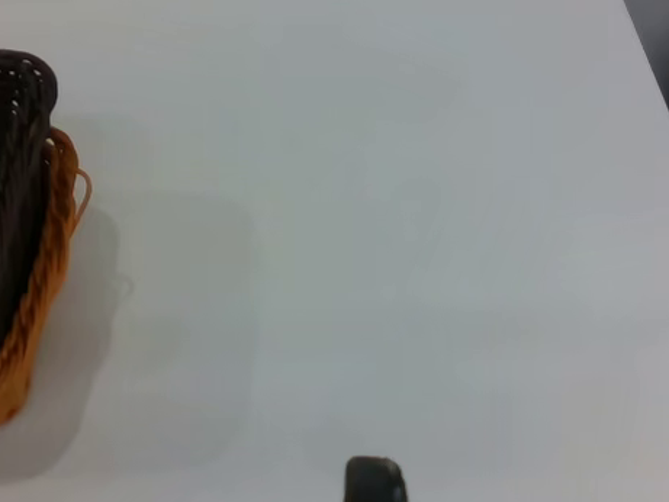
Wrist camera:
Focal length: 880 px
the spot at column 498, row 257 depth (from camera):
22.6 in
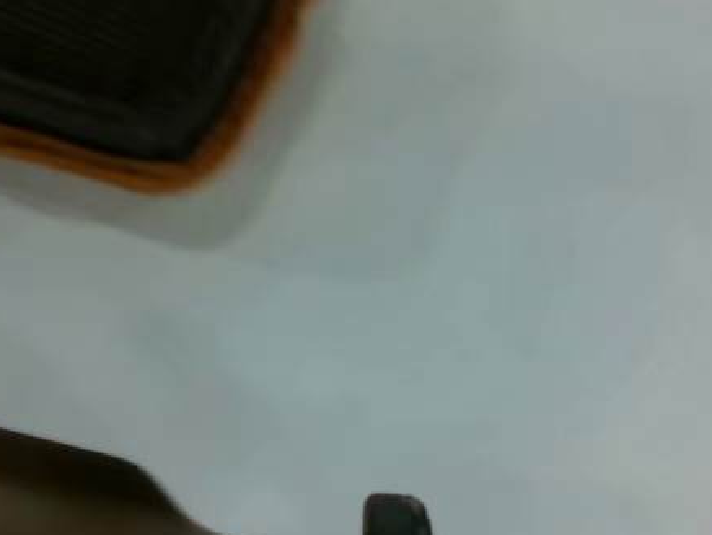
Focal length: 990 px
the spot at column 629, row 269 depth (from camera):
21.0 in
